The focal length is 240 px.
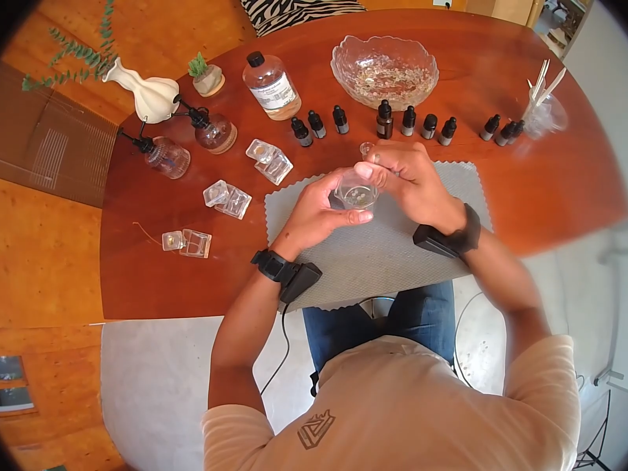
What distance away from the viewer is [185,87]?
0.539m

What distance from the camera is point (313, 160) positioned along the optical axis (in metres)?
0.431

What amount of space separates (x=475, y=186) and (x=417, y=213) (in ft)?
0.657

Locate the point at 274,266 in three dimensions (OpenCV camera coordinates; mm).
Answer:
(-56, 43, 335)

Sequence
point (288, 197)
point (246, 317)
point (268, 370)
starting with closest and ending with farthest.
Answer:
point (246, 317)
point (288, 197)
point (268, 370)

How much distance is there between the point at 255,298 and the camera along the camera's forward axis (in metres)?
0.341

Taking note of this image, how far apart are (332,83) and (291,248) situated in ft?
1.156

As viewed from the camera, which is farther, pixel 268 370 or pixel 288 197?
pixel 268 370

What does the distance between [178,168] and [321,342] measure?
1.809 ft

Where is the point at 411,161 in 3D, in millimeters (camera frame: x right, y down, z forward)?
(94, -74, 215)

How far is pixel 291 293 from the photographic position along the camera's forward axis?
1.178 feet

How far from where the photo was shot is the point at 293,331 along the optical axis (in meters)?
1.106

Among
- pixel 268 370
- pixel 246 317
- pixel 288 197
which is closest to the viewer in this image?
pixel 246 317

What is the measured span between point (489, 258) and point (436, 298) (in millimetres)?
327

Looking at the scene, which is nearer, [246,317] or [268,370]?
[246,317]

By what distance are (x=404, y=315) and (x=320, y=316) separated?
220 mm

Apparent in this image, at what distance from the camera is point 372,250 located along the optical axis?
14.40 inches

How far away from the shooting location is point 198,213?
479mm

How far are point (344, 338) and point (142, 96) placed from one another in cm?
81.7

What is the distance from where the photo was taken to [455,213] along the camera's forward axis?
9.58 inches

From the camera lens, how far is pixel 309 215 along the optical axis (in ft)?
1.070

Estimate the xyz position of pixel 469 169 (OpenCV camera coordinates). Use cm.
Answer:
(26.5, -11.7, 34.2)
